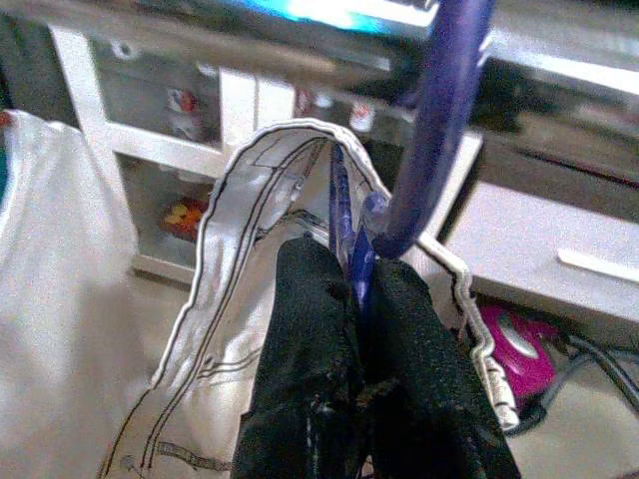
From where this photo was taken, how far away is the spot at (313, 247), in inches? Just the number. 3.2
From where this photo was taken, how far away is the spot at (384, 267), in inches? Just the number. 3.0
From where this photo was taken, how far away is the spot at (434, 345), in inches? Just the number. 2.4
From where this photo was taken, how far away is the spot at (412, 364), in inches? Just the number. 2.3
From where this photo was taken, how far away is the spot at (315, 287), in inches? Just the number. 2.7
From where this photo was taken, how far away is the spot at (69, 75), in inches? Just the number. 28.6
